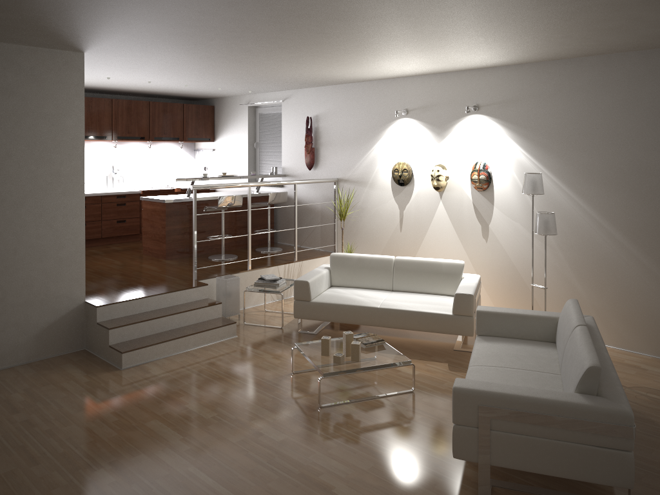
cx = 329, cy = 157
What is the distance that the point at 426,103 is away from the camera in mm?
6832

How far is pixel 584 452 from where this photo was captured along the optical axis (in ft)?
9.43

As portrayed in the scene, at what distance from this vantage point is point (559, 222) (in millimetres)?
5726

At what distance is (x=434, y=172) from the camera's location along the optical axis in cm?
661

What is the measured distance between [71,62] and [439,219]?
4305mm

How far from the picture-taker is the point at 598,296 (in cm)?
547

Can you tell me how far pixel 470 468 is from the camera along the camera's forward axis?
3.33m

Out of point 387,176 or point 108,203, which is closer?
point 387,176

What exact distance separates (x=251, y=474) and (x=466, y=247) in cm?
386

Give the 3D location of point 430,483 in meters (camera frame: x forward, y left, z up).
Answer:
(3.18, -0.56, -1.84)

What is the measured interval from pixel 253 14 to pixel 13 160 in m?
2.67

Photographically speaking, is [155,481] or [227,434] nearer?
[155,481]

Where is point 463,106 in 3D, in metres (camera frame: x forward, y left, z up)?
(6.47, -1.53, 0.59)

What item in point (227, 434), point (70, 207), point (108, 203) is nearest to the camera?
point (227, 434)

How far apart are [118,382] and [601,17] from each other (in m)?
4.60

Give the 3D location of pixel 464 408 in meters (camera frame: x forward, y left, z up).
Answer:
(3.07, -0.73, -1.37)

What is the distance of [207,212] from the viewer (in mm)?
7827

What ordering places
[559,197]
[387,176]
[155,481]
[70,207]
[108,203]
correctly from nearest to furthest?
[155,481]
[70,207]
[559,197]
[387,176]
[108,203]

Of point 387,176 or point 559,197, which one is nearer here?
point 559,197

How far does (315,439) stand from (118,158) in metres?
6.84

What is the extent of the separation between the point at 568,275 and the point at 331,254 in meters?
2.46

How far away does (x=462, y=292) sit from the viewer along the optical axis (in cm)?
518

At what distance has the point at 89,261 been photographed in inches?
287
